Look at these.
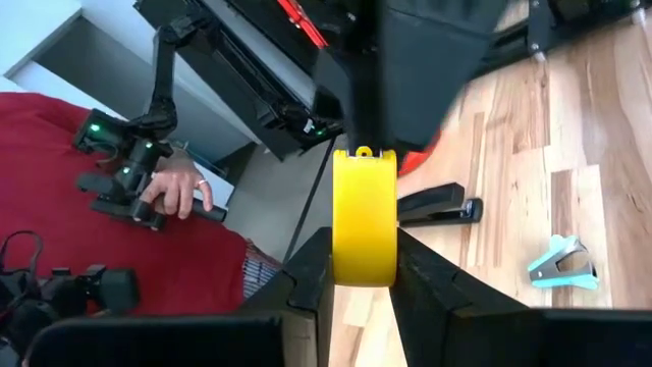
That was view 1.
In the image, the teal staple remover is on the right.
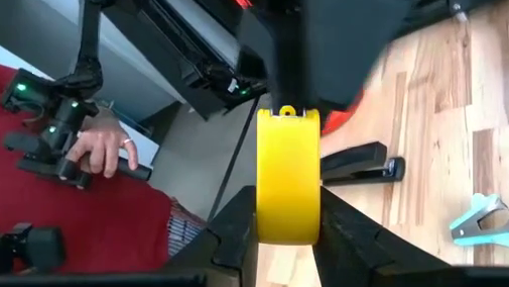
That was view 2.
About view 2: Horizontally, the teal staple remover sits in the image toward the right.
